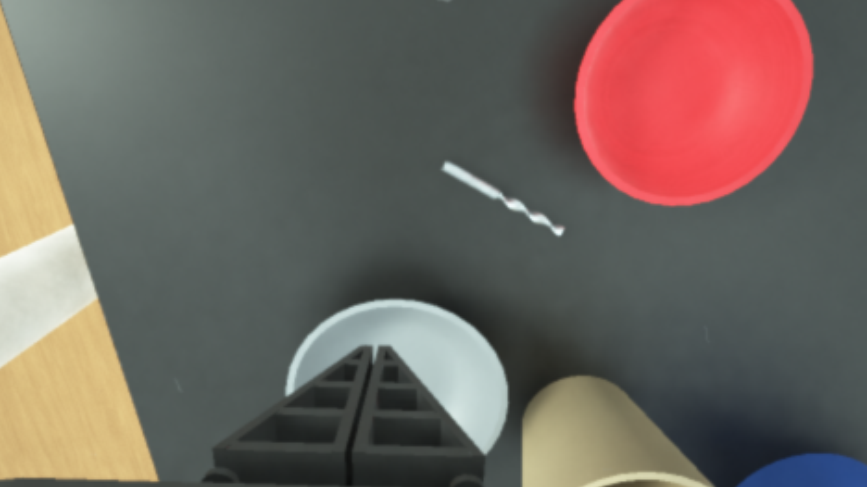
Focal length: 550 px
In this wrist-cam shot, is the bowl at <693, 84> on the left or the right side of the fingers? right
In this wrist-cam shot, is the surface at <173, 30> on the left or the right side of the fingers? left
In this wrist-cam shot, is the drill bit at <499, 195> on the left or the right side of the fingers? right
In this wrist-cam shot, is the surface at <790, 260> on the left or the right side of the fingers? right
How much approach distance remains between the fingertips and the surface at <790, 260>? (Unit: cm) 12.1
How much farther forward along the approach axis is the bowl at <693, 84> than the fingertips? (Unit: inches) 4.7
